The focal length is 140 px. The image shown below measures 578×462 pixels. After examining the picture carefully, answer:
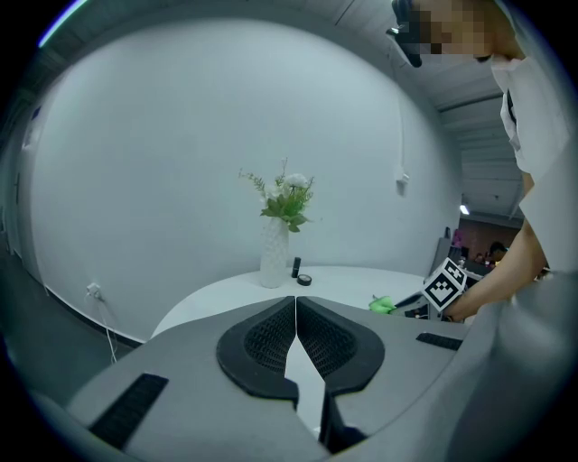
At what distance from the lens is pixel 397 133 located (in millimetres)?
658

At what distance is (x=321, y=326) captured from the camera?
0.07 metres

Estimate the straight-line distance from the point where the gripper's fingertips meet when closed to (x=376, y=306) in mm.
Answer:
334

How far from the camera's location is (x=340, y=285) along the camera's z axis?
1.522 ft

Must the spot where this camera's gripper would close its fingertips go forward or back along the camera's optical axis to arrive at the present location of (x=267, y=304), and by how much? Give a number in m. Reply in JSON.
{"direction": "back", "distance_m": 0.018}

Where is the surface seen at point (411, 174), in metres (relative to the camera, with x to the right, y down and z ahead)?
(0.839, -0.394, 0.745)

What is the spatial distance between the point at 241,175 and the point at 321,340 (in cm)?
52.7

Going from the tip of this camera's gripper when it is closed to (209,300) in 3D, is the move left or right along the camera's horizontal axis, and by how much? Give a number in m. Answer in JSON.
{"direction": "left", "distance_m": 0.202}

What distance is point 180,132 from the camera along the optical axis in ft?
1.21

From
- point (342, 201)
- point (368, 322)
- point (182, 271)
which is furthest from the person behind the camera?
point (342, 201)

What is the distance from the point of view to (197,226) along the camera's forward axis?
0.45 meters

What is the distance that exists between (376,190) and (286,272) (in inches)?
24.60

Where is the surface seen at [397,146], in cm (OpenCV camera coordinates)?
(68.0, -54.2, 67.1)

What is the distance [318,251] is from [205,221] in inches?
19.17

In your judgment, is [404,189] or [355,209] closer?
[355,209]

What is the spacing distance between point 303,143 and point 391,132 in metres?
0.65

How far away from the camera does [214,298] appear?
283 mm

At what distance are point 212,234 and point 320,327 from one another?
20.17 inches

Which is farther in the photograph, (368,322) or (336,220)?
(336,220)

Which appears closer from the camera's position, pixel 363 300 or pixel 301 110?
pixel 363 300

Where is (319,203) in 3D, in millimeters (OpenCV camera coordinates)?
(115, -116, 577)

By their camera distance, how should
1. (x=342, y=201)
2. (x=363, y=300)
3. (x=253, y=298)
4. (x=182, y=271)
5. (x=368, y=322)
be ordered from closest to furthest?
(x=368, y=322)
(x=253, y=298)
(x=363, y=300)
(x=182, y=271)
(x=342, y=201)

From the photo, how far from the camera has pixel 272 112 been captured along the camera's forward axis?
0.45 meters

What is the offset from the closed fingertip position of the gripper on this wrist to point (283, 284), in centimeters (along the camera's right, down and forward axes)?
(-3.8, 11.9, 30.3)

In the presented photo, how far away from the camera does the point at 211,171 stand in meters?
0.44

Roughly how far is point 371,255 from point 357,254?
123 mm

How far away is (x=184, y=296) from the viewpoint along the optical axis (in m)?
0.47
